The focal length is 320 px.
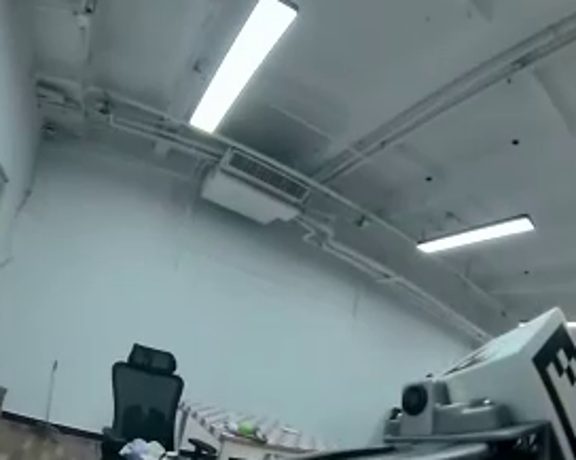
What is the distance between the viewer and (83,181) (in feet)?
9.646

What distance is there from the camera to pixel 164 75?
8.412 ft

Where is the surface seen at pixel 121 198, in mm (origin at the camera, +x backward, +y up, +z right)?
(-3113, 413, -1674)

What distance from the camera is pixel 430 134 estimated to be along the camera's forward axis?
126.93 inches

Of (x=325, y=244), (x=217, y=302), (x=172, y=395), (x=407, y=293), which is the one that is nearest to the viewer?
(x=172, y=395)

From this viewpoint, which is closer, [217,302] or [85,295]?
[85,295]

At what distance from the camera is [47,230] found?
2583 millimetres

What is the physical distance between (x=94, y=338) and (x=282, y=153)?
272.3cm

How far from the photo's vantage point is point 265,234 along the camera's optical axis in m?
3.982

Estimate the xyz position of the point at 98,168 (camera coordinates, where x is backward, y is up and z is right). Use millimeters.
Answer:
(-3067, 759, -1904)

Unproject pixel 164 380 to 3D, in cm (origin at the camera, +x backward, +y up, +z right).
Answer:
(-177.0, -94.5, -76.1)

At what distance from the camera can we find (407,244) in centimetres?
487.0

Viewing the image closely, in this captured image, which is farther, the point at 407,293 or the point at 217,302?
the point at 407,293

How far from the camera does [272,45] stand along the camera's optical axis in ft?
5.896

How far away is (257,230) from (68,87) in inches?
97.34

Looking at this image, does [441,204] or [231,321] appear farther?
[441,204]

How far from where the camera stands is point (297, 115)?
120.67 inches

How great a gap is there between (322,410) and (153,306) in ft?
8.362

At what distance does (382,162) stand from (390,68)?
1.320 meters

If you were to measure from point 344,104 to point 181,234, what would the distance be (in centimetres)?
198.7

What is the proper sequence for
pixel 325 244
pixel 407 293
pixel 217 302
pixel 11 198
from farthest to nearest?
pixel 407 293 → pixel 325 244 → pixel 217 302 → pixel 11 198

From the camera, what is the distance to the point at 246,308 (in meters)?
3.560

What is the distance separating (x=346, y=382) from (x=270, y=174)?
9.344ft
